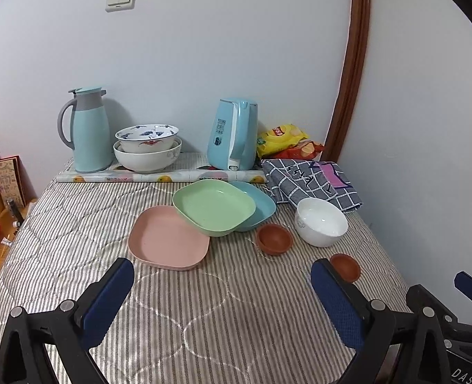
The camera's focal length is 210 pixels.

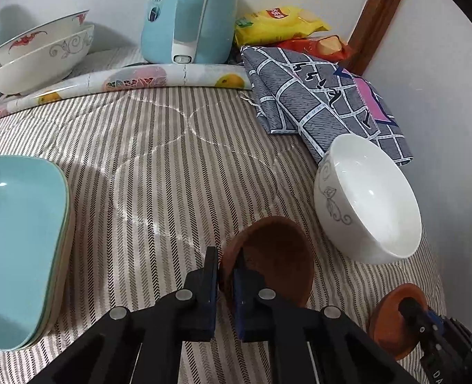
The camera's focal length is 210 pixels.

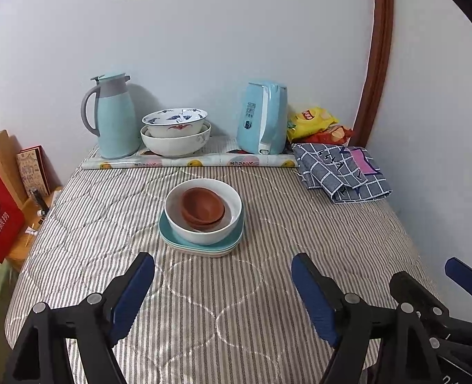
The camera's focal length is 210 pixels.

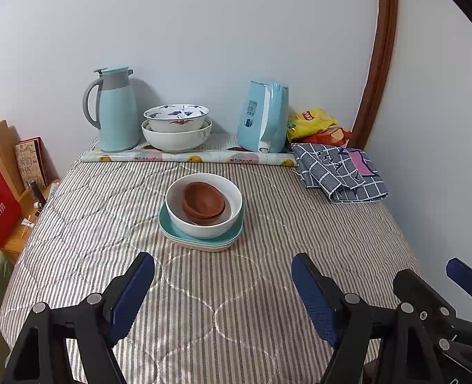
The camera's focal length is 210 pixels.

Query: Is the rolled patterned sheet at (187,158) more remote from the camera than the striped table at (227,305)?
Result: Yes
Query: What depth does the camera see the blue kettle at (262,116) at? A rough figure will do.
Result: 53 centimetres
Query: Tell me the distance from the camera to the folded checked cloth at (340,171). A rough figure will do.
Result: 53 centimetres
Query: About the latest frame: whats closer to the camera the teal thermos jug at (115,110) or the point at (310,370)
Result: The point at (310,370)
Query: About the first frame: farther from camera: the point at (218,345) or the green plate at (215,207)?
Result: The green plate at (215,207)
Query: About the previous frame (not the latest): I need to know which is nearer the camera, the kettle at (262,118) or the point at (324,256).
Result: The point at (324,256)
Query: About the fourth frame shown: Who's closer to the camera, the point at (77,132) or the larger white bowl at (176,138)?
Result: The larger white bowl at (176,138)
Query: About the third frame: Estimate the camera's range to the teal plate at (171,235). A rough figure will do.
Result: 32 centimetres
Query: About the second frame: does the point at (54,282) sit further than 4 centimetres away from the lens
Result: Yes
